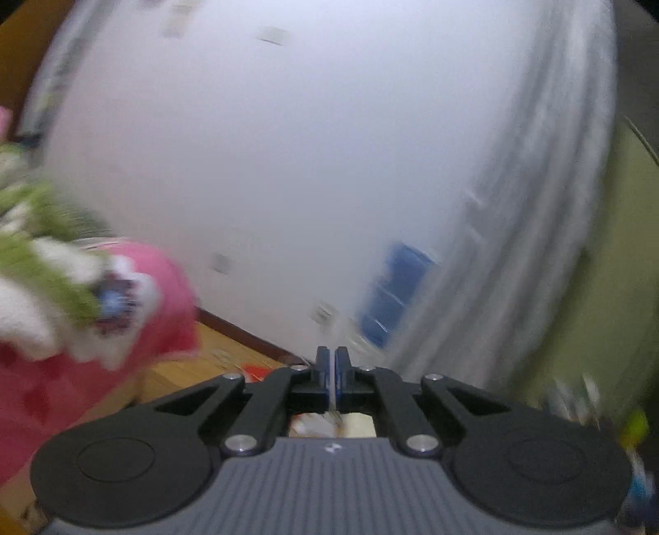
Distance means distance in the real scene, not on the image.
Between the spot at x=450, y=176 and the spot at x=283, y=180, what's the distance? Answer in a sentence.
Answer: distance from the spot at x=450, y=176 to the spot at x=283, y=180 is roughly 70.5 cm
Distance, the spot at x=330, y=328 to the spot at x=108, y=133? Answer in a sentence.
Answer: The segment joining the spot at x=330, y=328 and the spot at x=108, y=133 has a length of 160.6 cm.
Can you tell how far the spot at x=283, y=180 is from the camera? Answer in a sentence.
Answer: The estimated depth of the spot at x=283, y=180 from the camera is 122.8 cm.
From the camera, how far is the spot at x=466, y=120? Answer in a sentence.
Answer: The depth of the spot at x=466, y=120 is 110.5 cm.
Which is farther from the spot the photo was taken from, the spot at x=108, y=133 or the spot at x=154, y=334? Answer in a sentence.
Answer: From the camera's viewpoint, the farther of the spot at x=108, y=133 and the spot at x=154, y=334 is the spot at x=108, y=133.
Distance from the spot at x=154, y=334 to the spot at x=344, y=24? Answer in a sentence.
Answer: From the spot at x=344, y=24 to the spot at x=154, y=334 it is 144.6 cm.
